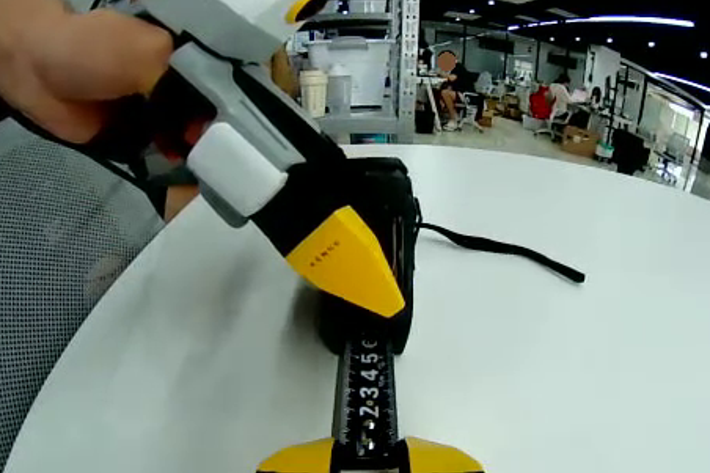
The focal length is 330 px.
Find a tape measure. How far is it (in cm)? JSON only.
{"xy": [366, 436], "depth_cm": 11.4}
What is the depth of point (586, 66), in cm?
398.6
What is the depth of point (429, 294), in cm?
20.4
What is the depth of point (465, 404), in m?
0.141
